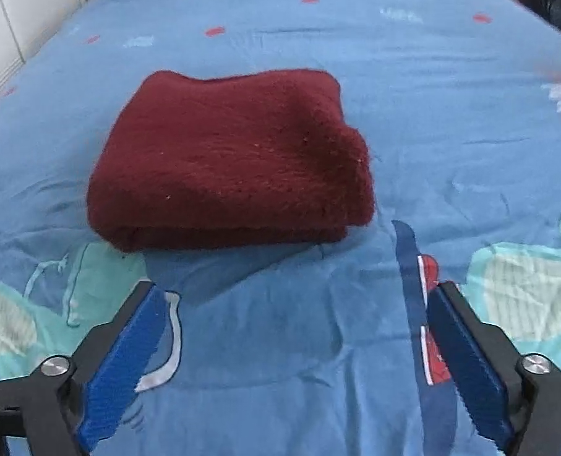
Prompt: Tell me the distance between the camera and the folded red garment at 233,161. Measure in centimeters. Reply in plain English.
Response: Its depth is about 30.8 cm.

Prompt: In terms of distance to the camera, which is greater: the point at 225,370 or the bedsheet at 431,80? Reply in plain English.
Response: The bedsheet at 431,80, I'd say.

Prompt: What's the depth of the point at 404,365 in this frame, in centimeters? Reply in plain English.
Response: Roughly 25.7 cm from the viewpoint.

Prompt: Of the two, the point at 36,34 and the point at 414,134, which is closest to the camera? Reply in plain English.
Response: The point at 414,134 is closer.

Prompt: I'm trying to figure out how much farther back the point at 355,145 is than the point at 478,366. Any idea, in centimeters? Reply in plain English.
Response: Looks like 20.2 cm.

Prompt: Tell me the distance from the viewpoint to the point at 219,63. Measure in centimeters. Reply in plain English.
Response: Depth: 59.4 cm.

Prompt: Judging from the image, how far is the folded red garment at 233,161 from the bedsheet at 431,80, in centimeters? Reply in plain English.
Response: Around 34.0 cm, point to point.

